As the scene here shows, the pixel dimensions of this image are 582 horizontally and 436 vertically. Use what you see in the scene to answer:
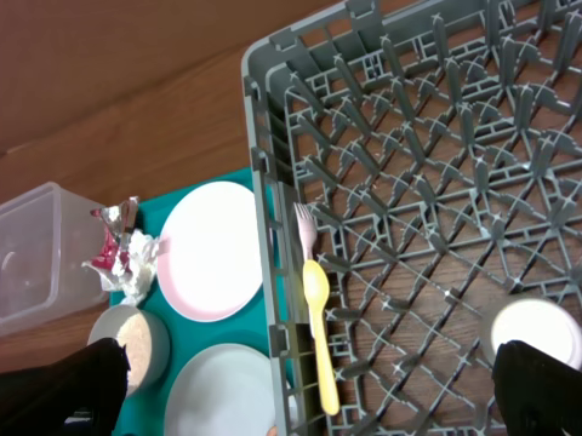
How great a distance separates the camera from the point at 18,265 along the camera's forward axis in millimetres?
740

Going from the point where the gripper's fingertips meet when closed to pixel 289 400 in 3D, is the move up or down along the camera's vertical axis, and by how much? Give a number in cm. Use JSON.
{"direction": "down", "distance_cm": 13.5}

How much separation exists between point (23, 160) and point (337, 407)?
797 millimetres

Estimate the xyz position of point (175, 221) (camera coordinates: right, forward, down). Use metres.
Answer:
(-0.164, 0.568, 0.004)

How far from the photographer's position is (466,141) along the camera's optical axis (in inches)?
15.91

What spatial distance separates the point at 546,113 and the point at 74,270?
2.029 feet

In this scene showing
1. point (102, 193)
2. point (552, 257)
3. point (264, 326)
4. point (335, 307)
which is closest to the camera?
point (552, 257)

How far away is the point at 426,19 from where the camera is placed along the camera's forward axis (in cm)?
43.7

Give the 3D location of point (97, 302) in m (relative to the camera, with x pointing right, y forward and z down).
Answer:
(-0.292, 0.607, 0.127)

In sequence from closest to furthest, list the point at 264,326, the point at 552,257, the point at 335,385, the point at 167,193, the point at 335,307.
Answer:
1. the point at 552,257
2. the point at 335,385
3. the point at 335,307
4. the point at 264,326
5. the point at 167,193

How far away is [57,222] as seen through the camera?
0.563m

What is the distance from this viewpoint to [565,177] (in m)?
0.364

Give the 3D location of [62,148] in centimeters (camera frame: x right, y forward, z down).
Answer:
(-44.0, 77.4, -13.5)

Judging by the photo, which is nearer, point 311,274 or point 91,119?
point 311,274

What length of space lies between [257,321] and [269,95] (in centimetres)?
28.5

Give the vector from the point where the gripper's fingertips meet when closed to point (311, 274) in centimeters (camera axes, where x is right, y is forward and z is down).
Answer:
(1.7, 31.9, 2.5)

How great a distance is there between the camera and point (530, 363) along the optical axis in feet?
0.257

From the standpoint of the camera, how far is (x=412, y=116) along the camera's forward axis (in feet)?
1.449

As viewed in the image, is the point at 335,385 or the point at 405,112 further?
the point at 405,112

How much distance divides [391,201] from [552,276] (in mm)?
170

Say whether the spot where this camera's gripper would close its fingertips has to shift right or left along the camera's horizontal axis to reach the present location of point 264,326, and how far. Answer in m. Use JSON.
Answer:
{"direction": "left", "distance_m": 0.035}

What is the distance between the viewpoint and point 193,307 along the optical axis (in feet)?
1.733

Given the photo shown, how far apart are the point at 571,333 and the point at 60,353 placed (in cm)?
69.0

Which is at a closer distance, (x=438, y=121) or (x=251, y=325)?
(x=438, y=121)

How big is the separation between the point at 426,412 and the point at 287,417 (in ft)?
0.439

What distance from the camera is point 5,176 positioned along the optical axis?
0.841 meters

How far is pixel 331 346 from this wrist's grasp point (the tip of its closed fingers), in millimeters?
344
